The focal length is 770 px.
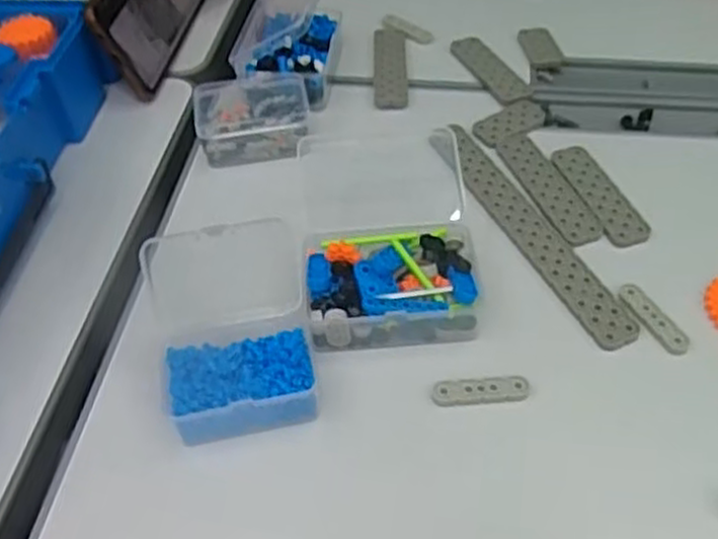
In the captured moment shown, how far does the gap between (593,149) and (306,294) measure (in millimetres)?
226

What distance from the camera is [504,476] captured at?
37.3cm

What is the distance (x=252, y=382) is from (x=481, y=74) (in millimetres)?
311

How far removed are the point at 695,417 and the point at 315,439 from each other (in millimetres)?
188

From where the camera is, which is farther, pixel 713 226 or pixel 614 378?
pixel 713 226

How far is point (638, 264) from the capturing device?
0.44 m

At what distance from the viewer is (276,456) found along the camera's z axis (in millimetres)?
383

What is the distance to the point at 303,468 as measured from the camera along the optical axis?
380mm

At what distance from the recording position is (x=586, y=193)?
0.48 m

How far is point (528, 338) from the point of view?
412 mm

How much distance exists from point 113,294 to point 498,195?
238 millimetres

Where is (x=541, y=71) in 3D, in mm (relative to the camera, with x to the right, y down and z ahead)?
(137, -148, 577)

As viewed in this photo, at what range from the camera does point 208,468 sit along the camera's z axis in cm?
37.9

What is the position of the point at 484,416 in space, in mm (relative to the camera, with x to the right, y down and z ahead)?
(63, 74, 388)

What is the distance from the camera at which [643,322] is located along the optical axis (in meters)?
0.41

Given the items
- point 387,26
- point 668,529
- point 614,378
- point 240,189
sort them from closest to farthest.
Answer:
point 668,529, point 614,378, point 240,189, point 387,26

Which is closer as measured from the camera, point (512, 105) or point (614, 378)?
point (614, 378)

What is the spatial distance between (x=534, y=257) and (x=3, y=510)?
303 millimetres

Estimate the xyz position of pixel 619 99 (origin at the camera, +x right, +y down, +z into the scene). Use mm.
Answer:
(188, -122, 553)

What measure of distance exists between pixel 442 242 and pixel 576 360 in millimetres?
96

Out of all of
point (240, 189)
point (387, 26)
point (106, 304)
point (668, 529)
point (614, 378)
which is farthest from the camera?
point (387, 26)

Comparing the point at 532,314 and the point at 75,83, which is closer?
the point at 532,314

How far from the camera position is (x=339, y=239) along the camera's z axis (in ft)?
1.40
